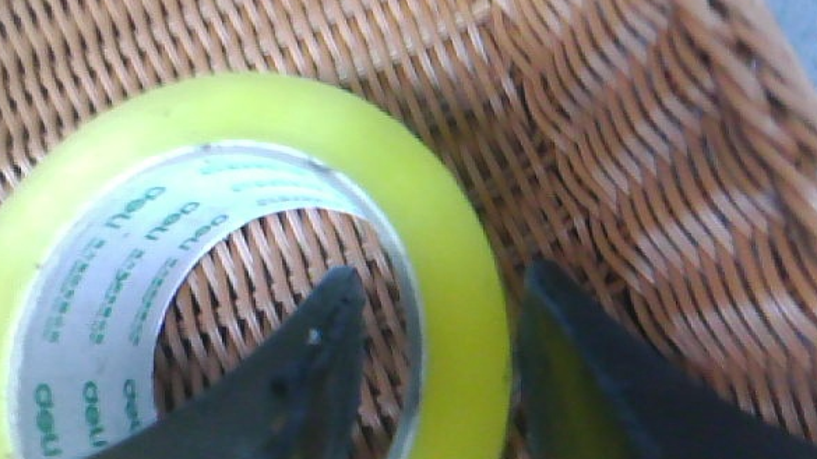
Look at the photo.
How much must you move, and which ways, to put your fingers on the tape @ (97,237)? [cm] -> 7.0 centimeters to the left, then 0.4 centimeters up, then 3.3 centimeters forward
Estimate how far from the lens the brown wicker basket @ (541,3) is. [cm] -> 17.0 centimeters
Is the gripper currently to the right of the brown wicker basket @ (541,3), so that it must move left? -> no
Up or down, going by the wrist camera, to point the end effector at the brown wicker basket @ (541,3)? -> up
